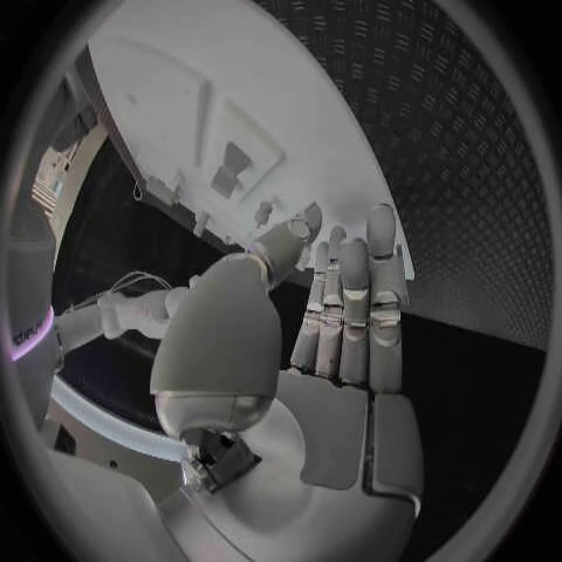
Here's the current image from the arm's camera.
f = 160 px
From where this photo was taken, how far away is point (267, 123)? Answer: 8.5 cm
In terms of distance to the camera, which is greater: point (300, 115) or point (345, 184)? Answer: point (345, 184)
What's the distance from my viewpoint to point (401, 145)? Answer: 6.2 cm
So how far away from us is point (199, 192) in this picture? Answer: 21.9 cm
which is nearer, point (176, 131) or point (166, 191) Answer: point (176, 131)
If you stretched a string from point (199, 192) straight to point (401, 145), how long would it be? Answer: 26.1 cm
